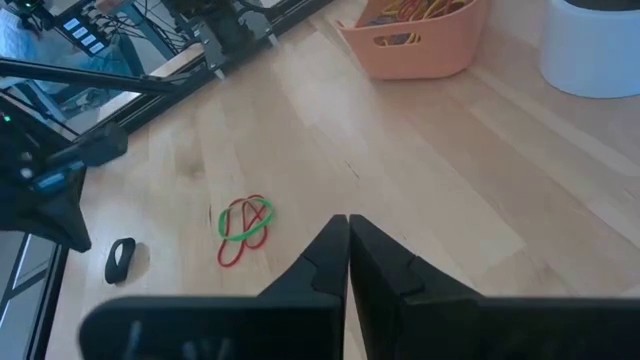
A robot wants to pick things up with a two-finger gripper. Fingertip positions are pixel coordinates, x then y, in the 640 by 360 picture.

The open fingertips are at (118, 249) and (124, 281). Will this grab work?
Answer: No

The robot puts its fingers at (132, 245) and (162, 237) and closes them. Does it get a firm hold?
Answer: No

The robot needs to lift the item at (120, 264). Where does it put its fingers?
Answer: [[114, 288], [128, 235]]

